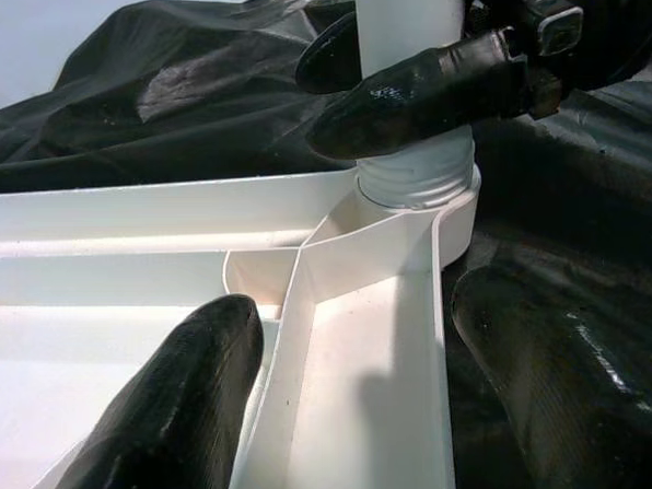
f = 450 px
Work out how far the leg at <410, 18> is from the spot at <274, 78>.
about 0.240 m
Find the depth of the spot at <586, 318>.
about 0.070 m
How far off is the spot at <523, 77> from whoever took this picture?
about 0.143 m
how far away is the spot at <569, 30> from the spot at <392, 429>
about 0.133 m
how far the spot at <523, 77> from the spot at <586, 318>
about 0.100 m
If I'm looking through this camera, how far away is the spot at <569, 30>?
about 0.132 m
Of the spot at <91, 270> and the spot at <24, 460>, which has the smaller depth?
the spot at <24, 460>
